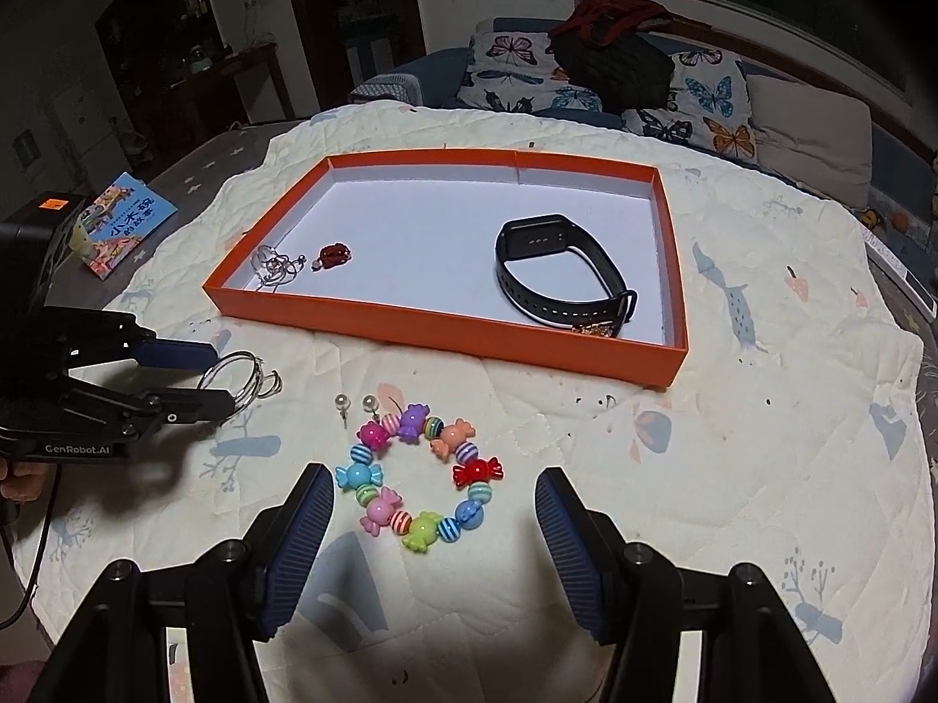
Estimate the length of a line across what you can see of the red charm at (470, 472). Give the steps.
True span: about 2.1 cm
Edges: (453, 477), (501, 465)
Span in pixels = sqrt((501 - 453)^2 + (477 - 465)^2) = 49 px
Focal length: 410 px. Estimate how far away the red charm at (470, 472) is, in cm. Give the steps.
Depth = focal length * true span / span in pixels = 410 * 2.1 / 49 = 17.6 cm
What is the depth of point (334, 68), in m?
2.11
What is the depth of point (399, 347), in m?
0.22
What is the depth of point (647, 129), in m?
1.08
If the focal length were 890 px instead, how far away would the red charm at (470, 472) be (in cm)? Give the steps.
Depth = focal length * true span / span in pixels = 890 * 2.1 / 49 = 38.1 cm
